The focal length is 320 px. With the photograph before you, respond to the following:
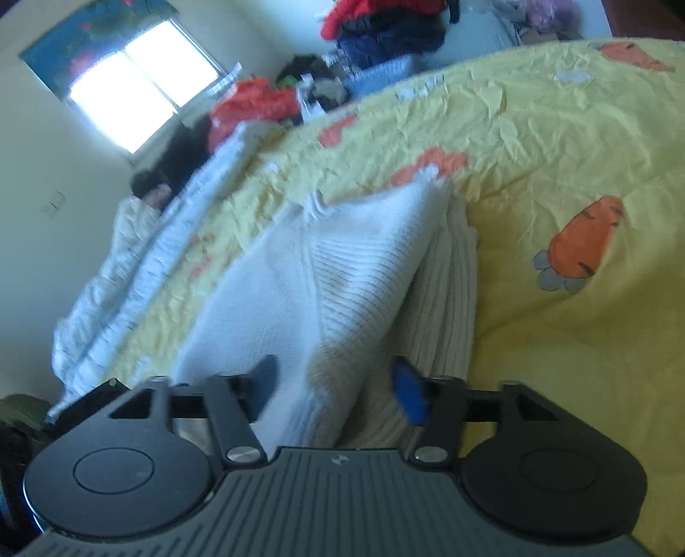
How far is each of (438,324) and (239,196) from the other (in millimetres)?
551

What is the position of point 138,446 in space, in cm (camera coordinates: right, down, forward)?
(-4.4, 3.5, 5.3)

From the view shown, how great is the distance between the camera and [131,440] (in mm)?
54

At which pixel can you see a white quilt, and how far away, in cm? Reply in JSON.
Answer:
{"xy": [141, 274], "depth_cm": 65.2}

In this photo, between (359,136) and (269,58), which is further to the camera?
(269,58)

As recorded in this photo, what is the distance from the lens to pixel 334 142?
1.751ft

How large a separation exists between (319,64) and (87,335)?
243.8 centimetres

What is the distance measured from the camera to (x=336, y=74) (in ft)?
5.047

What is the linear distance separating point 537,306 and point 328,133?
0.525 m

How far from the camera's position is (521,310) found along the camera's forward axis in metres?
0.173

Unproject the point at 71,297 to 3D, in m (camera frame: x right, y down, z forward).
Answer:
(-1.704, 0.065, 1.496)

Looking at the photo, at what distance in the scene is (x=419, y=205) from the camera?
17.3 cm

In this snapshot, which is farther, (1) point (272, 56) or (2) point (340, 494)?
(1) point (272, 56)

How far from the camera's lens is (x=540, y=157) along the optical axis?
236mm

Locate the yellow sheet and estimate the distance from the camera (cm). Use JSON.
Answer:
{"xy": [556, 128], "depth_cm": 24.3}

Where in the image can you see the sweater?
(342, 274)

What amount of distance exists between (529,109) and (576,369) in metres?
0.311

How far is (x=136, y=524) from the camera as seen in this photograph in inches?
1.32

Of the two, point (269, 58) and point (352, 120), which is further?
point (269, 58)

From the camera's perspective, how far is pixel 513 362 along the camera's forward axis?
16.0 cm
